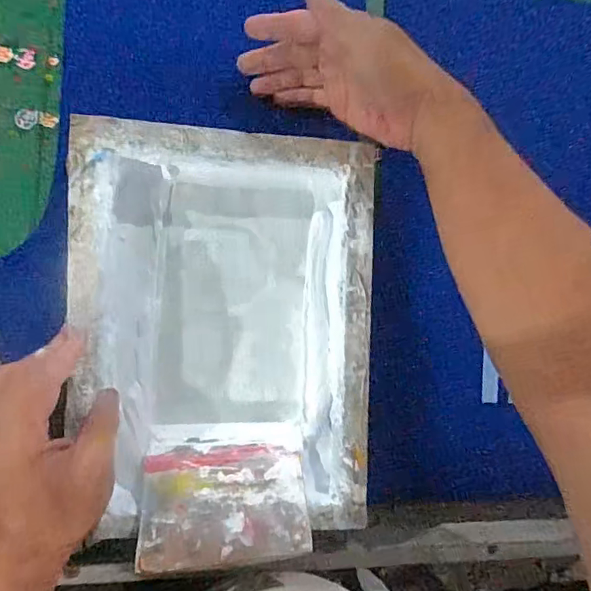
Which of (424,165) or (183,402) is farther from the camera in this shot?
(183,402)

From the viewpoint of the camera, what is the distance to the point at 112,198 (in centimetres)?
41.0

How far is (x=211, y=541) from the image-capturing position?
365mm

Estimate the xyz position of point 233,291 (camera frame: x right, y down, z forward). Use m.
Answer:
(-0.056, -0.003, 0.447)

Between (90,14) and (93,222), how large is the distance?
19.7cm

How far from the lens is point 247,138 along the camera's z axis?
407 mm

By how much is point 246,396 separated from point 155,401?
79mm

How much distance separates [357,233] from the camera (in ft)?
1.372

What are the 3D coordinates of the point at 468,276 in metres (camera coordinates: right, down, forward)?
(0.131, -0.014, 0.376)

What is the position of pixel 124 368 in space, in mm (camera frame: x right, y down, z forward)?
(-145, 62, 422)

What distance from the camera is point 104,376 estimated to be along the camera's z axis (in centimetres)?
41.4

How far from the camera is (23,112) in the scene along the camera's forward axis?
16.62 inches

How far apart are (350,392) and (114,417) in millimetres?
188

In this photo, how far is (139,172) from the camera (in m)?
0.425

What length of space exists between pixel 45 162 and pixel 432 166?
0.322 m

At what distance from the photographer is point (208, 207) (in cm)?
44.2

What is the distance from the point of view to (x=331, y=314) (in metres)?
0.457

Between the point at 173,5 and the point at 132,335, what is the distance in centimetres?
30.0

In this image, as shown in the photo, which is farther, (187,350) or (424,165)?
(187,350)

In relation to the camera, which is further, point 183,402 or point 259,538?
point 183,402

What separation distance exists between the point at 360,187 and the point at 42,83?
0.288 metres
